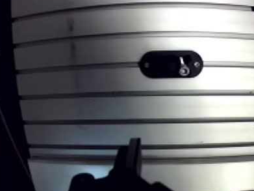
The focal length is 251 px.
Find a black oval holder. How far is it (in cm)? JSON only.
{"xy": [160, 64], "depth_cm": 39.7}
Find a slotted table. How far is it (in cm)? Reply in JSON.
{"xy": [143, 126], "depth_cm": 44.5}
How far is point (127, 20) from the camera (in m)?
0.390
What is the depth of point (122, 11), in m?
0.386
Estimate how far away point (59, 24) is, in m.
0.390
